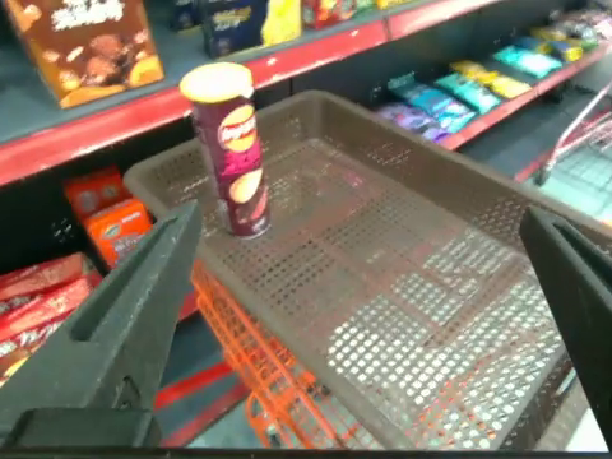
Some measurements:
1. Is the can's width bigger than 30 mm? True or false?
True
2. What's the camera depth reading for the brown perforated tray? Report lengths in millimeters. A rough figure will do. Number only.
477
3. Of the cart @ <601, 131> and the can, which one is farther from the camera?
cart
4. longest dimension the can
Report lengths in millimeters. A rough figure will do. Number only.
188
